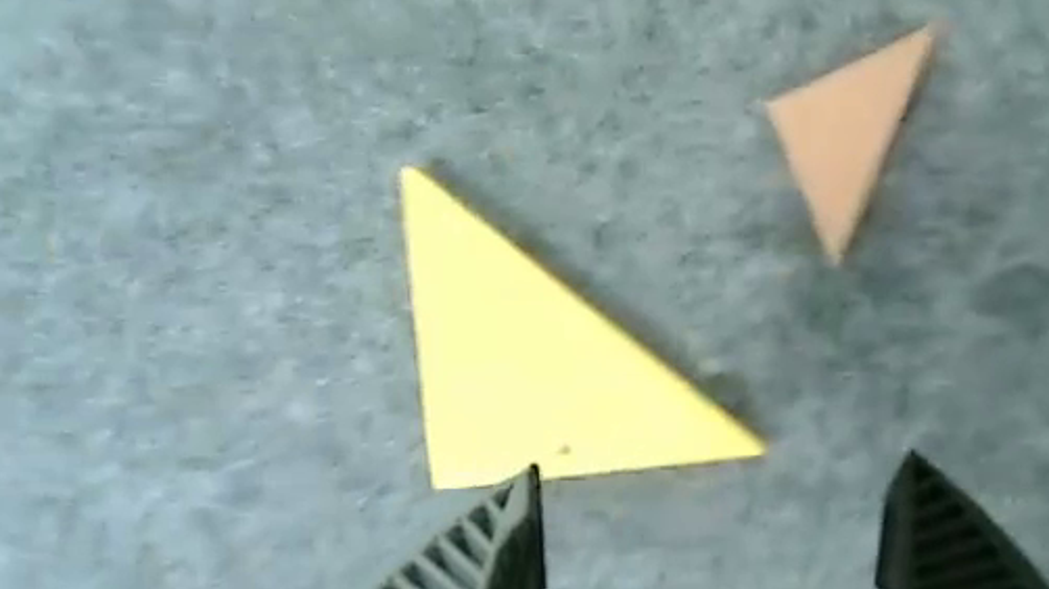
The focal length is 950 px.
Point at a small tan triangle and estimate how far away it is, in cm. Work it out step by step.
Position in the image: (849, 126)
Endpoints: (776, 98), (890, 147)
Size in pixels = sqrt((890 - 776)**2 + (147 - 98)**2) = 124 px
Real size ~ 2.3 cm
Depth = focal length * real size / size in pixels = 950 * 2.3 / 124 = 17.6 cm
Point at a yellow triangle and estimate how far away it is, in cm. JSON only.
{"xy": [529, 366], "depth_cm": 19.1}
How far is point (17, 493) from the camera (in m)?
0.211
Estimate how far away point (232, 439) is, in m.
0.204
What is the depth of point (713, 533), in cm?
19.2
